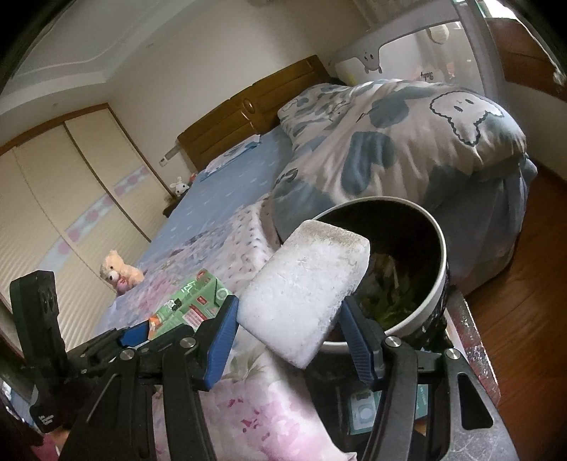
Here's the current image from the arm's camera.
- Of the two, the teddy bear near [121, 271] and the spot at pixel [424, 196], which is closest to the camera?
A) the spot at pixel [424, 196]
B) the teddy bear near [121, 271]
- A
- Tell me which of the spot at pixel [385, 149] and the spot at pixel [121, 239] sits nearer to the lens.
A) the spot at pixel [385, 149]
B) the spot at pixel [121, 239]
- A
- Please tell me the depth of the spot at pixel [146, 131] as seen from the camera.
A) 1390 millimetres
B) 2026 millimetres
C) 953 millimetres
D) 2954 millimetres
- B
